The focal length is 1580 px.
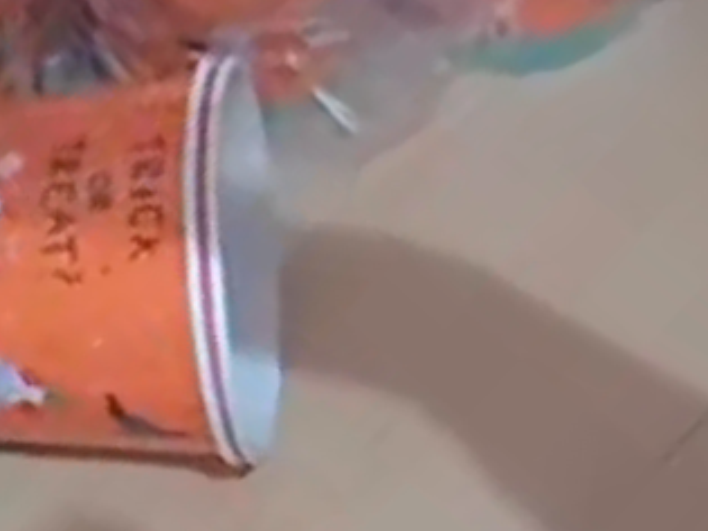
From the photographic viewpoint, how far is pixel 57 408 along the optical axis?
0.61 metres

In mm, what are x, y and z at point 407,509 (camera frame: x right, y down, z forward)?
(22, 102, 663)

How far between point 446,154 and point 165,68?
243 millimetres

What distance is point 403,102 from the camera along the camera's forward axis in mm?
773

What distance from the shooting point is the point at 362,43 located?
740 millimetres

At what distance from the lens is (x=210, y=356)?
0.59 meters

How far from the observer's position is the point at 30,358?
59.3 cm

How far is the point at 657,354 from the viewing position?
0.98m

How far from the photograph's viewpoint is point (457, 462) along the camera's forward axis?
0.69 m

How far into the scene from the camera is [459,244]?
0.98 m

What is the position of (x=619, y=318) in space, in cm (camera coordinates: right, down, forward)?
(16.1, 3.2, 97.5)

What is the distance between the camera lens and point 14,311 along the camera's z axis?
58.8 cm

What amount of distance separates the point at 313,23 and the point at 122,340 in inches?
8.19

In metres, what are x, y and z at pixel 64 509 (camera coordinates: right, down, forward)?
(-0.124, 0.104, 0.663)

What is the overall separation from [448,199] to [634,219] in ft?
0.37
